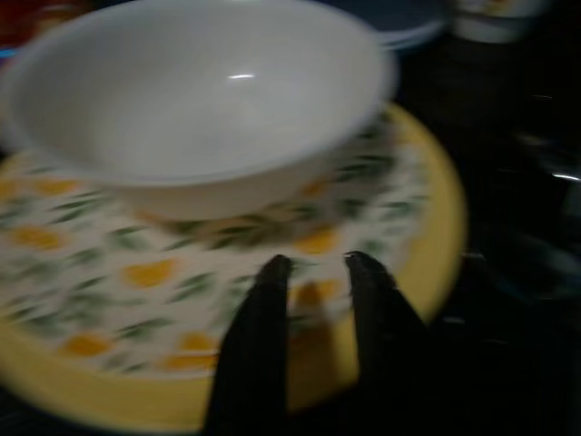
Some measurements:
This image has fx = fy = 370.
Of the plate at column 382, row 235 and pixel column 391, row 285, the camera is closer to pixel column 391, row 285.
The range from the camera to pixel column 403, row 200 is 0.165 meters.
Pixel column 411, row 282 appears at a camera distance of 0.136 meters.
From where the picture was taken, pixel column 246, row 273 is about 0.144 meters away.
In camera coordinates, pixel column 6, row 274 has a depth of 0.138 meters.
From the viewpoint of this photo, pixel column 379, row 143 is 0.193 meters away.
